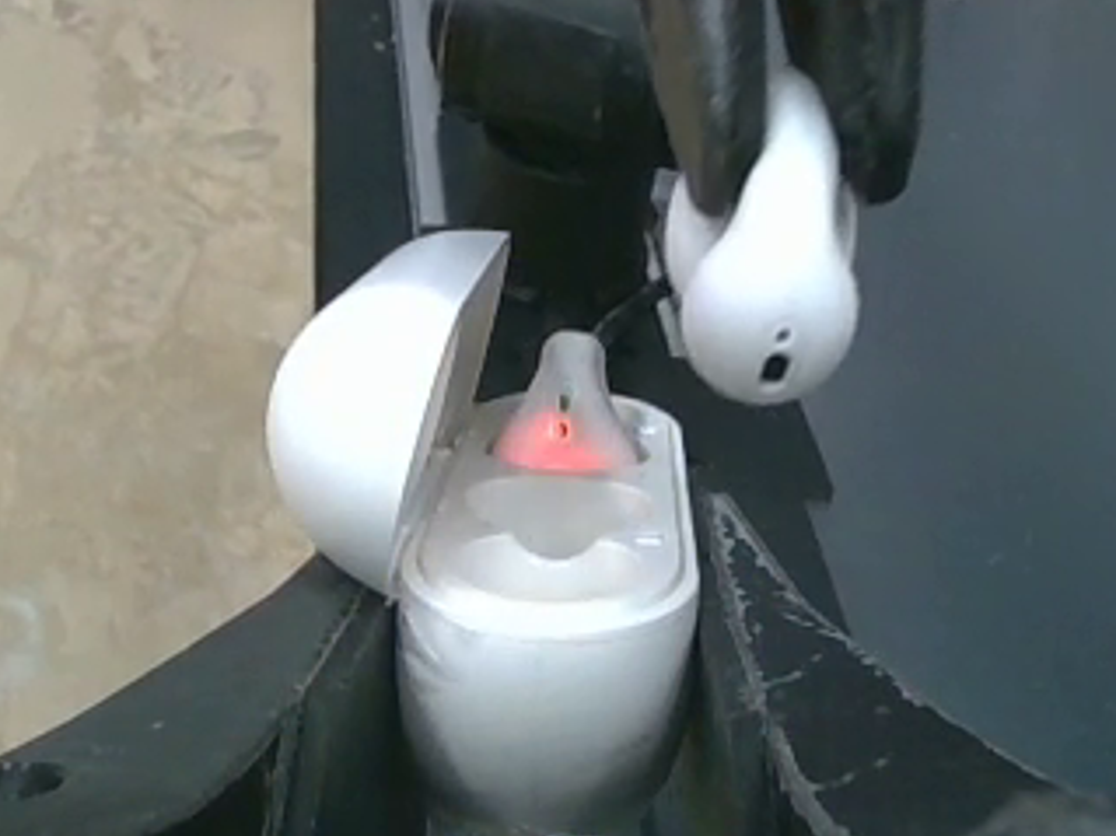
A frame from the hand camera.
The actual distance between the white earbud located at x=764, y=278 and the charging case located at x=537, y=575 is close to 0.030 m.
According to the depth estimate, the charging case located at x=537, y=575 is 0.105 m from the camera.
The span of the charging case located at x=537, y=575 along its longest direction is 0.049 m.
